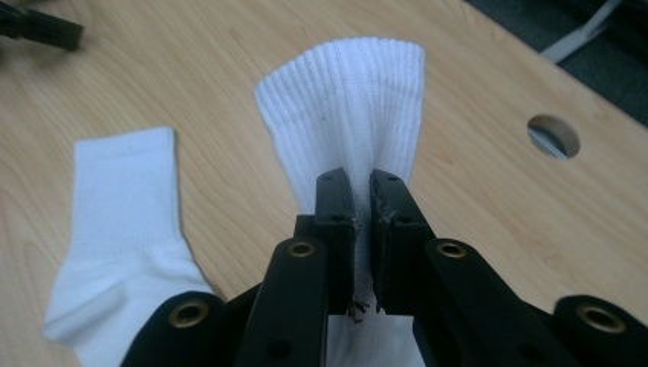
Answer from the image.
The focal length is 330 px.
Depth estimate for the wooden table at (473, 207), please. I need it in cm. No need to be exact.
It's roughly 26 cm from the lens.
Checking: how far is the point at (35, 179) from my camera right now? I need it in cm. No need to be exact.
Estimated at 24 cm.
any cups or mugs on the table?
No, none in view.
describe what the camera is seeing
A black two-finger gripper is over a white ribbed sock on a light wood-grain table, with another white sock lying to the left and a round hole in the tabletop on the right.
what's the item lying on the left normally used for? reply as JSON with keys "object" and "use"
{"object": "white sock", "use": "worn on the foot to keep it warm and cushioned"}
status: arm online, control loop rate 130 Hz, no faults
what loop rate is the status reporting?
130 Hz
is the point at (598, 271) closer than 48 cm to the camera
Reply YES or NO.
YES
